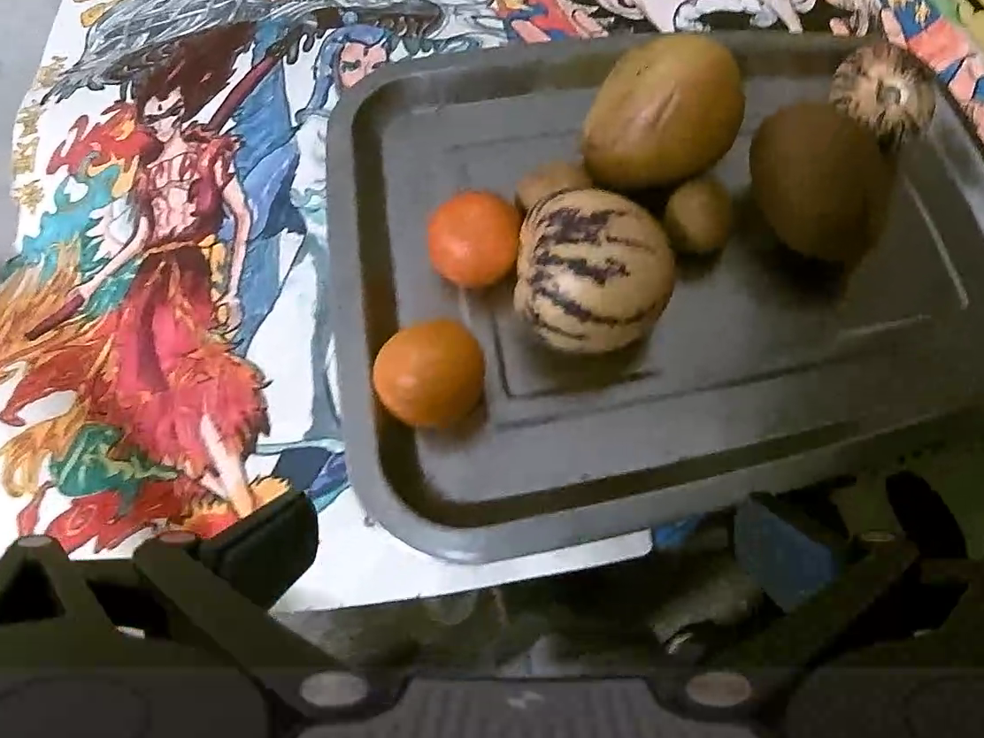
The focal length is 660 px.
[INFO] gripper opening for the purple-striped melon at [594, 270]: 4.9 cm
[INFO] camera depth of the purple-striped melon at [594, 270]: 18.7 cm
